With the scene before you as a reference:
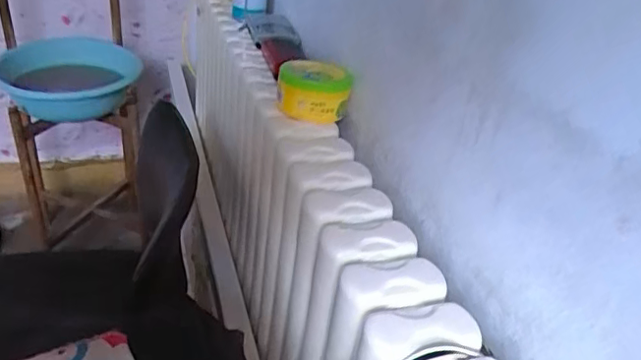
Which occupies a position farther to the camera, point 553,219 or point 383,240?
point 383,240

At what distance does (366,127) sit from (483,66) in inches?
10.01

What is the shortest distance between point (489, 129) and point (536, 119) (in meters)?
0.06

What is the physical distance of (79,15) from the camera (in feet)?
4.73

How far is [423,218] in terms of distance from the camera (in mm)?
596

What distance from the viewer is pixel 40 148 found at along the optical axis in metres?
1.73

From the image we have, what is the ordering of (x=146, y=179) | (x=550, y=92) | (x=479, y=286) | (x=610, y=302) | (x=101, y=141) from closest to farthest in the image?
(x=610, y=302)
(x=550, y=92)
(x=479, y=286)
(x=146, y=179)
(x=101, y=141)

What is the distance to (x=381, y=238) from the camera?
21.19 inches

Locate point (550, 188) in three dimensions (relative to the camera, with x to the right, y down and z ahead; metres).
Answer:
(0.171, 0.006, 0.413)

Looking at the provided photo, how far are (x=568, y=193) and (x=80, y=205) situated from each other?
1.53m

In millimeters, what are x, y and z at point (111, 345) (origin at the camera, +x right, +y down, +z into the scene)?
(-171, 136, 455)

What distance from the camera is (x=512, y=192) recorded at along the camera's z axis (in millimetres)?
451

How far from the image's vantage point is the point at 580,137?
1.247 feet

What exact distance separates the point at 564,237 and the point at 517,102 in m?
0.11

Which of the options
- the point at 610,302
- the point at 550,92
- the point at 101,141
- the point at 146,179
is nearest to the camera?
the point at 610,302

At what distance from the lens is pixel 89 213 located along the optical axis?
1.65 m

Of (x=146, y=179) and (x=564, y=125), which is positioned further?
(x=146, y=179)

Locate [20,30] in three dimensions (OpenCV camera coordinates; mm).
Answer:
(-764, -379, 1413)

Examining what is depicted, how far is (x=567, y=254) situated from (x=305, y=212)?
264 mm

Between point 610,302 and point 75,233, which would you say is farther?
point 75,233

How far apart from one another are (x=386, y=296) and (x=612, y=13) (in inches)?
10.58

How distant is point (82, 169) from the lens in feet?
5.65

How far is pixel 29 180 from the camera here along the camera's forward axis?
155.7 centimetres
